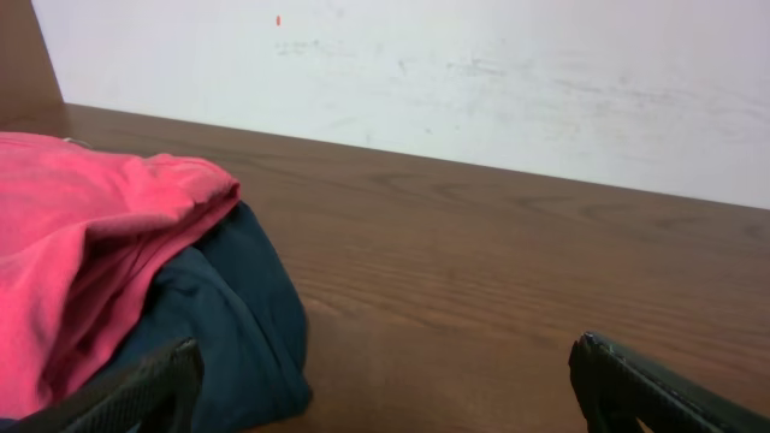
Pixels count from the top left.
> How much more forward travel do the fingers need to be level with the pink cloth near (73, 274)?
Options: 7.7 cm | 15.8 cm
7.7 cm
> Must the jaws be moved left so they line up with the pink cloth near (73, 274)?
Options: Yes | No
Yes
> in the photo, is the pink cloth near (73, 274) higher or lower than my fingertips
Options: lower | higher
higher
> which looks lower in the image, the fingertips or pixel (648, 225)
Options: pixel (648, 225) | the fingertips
the fingertips
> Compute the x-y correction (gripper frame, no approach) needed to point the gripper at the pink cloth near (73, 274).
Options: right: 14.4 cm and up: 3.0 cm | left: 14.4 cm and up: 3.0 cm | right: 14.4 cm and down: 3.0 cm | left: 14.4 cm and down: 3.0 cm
left: 14.4 cm and down: 3.0 cm
